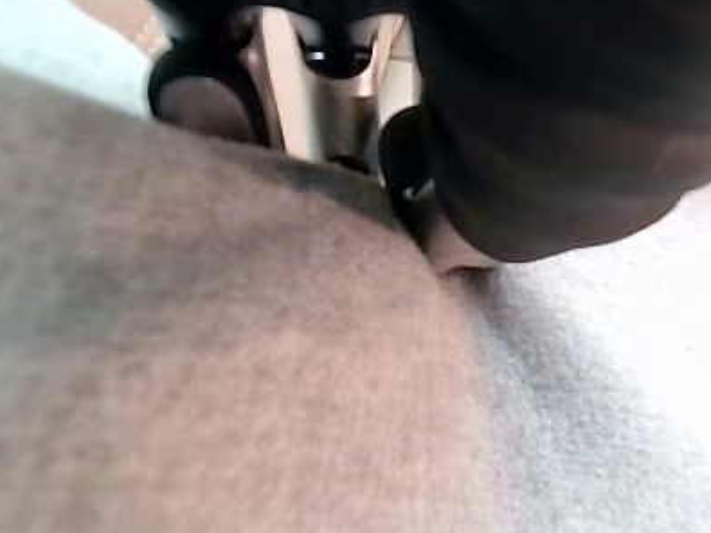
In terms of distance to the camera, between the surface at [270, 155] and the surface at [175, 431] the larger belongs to the surface at [270, 155].
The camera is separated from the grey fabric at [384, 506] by 8 centimetres.
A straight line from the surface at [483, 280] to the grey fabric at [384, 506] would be 5 centimetres long.
